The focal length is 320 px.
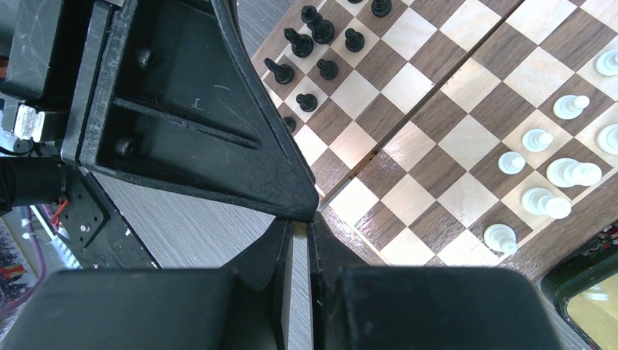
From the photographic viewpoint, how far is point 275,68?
0.854 ft

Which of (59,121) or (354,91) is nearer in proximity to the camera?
(59,121)

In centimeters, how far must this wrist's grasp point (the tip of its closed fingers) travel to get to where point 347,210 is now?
12.3

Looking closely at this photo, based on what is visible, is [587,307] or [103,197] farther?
[103,197]

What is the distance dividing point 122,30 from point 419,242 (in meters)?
0.231

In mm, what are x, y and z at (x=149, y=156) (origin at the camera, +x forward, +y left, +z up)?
(113, 56, 8)

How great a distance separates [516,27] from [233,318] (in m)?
0.269

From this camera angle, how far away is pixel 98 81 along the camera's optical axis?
0.092m

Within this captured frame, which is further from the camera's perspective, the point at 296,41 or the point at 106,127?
the point at 296,41

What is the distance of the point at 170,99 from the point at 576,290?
0.246 m

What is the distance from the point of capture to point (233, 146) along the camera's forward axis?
0.385ft

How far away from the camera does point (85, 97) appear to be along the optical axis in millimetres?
91

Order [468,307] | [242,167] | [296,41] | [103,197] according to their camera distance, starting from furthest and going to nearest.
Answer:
[103,197], [296,41], [242,167], [468,307]

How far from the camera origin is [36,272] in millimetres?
456

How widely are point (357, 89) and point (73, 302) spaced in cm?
25.3

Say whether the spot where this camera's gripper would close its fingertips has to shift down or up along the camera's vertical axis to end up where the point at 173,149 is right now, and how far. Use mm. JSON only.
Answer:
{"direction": "up", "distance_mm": 28}

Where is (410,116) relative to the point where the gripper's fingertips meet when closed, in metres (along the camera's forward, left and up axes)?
(0.100, -0.087, 0.067)

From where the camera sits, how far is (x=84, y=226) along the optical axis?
0.408m

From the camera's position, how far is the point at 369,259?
26.1 centimetres

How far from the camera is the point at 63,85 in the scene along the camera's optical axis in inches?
3.56

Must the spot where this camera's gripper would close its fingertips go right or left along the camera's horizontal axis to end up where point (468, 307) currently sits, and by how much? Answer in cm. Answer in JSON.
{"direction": "right", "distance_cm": 1.9}

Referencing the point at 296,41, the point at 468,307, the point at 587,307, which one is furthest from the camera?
the point at 296,41

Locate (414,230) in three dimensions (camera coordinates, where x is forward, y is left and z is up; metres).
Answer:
(0.248, -0.086, -0.041)

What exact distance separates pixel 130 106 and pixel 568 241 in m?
0.269

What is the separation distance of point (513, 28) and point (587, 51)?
47 millimetres

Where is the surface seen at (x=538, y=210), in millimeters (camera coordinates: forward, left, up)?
(209, -157, -21)

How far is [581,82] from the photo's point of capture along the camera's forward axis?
20.7 centimetres
